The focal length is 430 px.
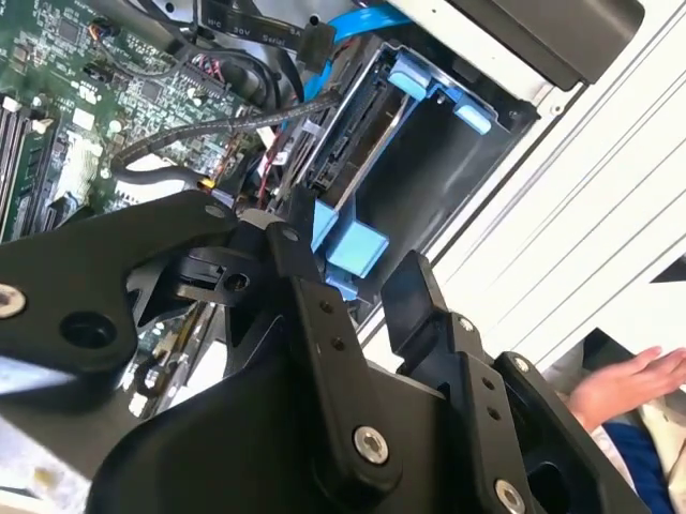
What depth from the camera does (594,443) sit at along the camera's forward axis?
0.318ft

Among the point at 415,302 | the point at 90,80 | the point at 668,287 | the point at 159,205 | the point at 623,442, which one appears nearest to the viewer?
the point at 159,205

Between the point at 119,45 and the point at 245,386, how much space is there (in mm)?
300

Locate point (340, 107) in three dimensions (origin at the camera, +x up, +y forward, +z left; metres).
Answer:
(0.066, 0.189, 0.001)

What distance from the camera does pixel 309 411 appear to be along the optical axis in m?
0.070

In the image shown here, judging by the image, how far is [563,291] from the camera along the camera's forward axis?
418mm

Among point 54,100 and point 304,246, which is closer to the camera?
point 304,246

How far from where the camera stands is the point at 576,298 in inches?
16.63

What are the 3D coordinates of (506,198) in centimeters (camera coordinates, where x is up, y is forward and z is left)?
(4.9, 36.8, -14.3)

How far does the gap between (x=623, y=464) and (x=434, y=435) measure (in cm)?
78.6

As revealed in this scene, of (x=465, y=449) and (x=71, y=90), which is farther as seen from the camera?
(x=71, y=90)

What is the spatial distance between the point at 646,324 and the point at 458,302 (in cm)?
33.2

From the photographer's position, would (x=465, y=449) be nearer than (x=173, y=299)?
Yes

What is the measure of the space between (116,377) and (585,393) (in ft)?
2.310

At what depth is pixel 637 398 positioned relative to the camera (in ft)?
1.997

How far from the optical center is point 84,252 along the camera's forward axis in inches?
2.98

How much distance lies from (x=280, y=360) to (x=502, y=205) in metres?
0.333

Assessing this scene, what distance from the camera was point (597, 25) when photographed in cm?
14.8

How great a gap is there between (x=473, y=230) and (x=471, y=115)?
22.5 centimetres

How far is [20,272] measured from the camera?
0.065 metres

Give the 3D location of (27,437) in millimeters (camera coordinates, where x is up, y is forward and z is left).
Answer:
(-25, 57, 43)

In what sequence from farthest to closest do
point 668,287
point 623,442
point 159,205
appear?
point 623,442, point 668,287, point 159,205

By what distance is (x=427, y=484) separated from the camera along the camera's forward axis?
2.84 inches
